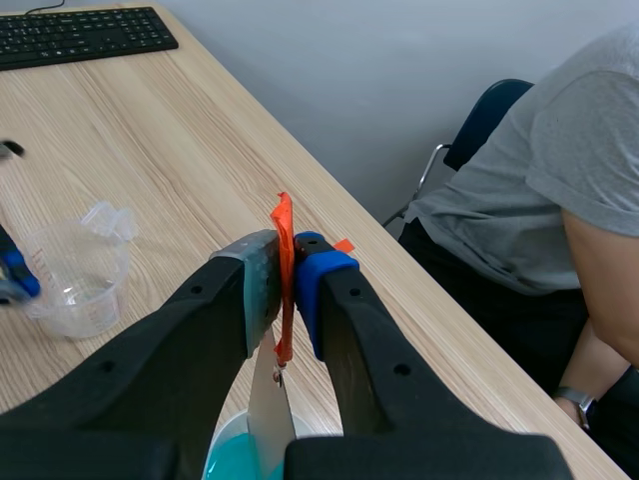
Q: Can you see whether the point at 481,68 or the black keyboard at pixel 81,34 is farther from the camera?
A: I'd go with the point at 481,68.
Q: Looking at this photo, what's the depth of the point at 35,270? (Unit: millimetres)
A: Roughly 349 mm from the viewpoint.
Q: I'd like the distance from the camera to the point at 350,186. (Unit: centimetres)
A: Depth: 114.5 cm.
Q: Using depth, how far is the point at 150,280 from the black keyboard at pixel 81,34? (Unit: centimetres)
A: Straight line: 47.4 cm.
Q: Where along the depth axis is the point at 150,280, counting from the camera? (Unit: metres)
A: 0.438 m, roughly.
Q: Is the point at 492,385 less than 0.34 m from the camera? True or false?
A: False
